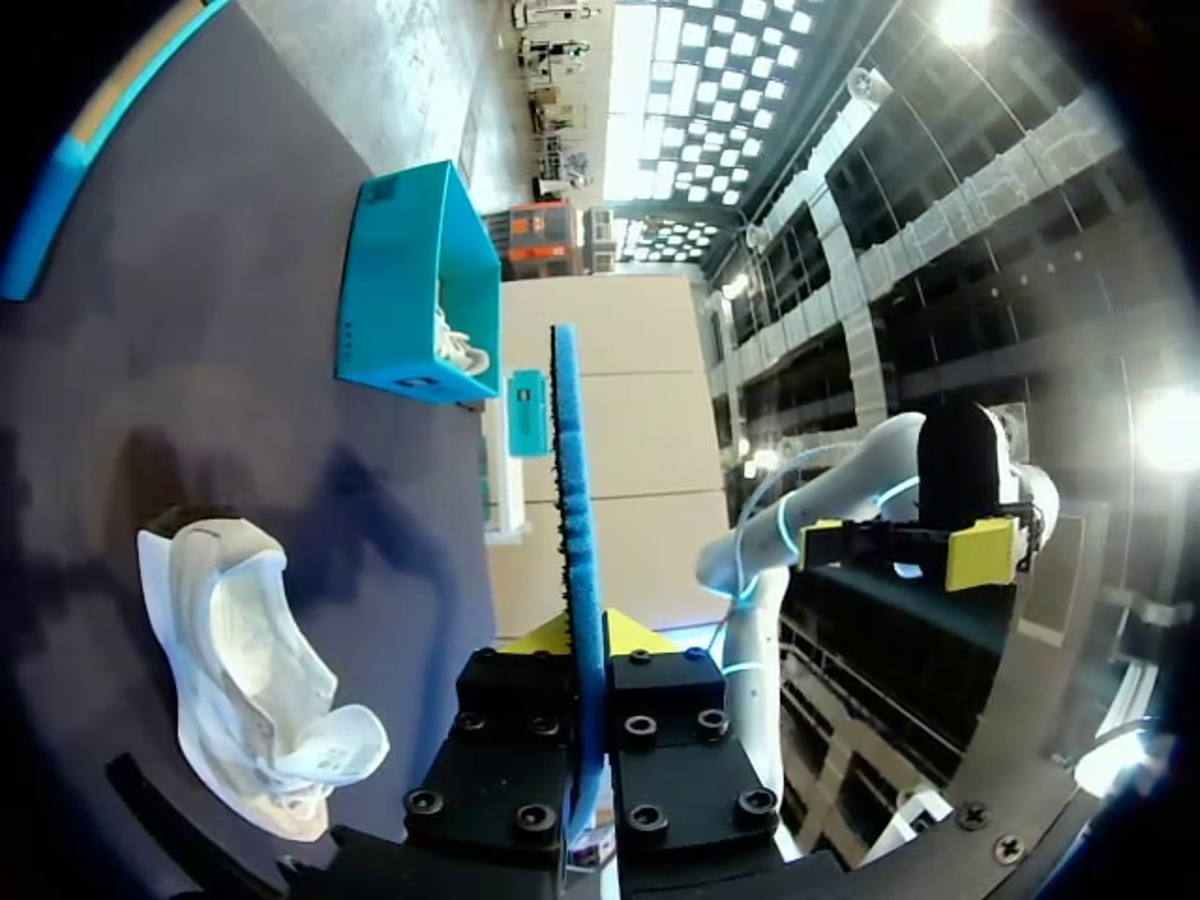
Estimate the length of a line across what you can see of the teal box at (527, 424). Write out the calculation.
Physical size ~ 40.6 cm
Edges: (526, 370), (529, 456)
Size in the image = sqrt((529 - 526)**2 + (456 - 370)**2) = 86 px
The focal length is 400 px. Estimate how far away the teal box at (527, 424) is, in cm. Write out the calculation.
Distance from the camera = focal length * physical size / size in the image = 400 * 40.6 / 86 = 188.8 cm
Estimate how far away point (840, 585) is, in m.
4.730
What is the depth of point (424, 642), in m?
0.596
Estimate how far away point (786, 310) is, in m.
6.000
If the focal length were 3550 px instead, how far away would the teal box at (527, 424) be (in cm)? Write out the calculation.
Distance from the camera = focal length * physical size / size in the image = 3550 * 40.6 / 86 = 1675.9 cm
